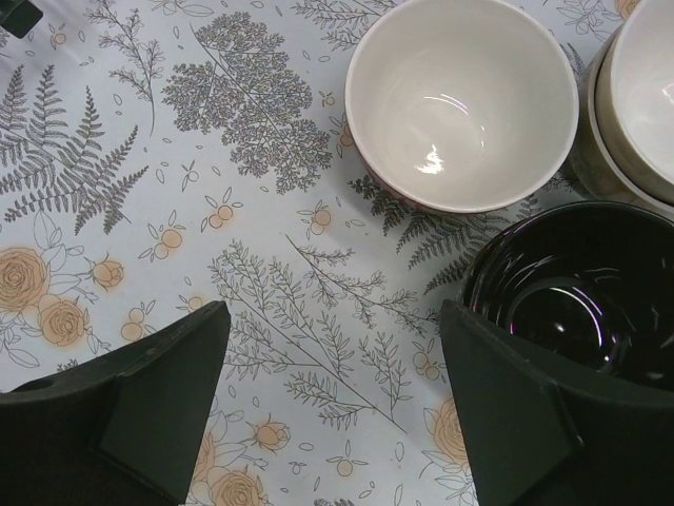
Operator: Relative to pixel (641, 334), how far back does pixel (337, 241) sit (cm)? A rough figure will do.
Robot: By about 6 cm.
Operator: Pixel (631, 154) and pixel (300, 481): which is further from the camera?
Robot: My answer is pixel (300, 481).
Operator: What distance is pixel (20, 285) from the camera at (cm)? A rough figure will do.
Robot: The camera is 25 cm from pixel (20, 285).
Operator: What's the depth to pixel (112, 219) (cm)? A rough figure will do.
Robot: 26 cm or so.
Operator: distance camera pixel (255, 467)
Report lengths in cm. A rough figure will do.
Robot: Close to 24 cm.
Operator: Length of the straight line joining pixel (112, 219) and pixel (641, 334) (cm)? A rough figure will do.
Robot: approx 30 cm
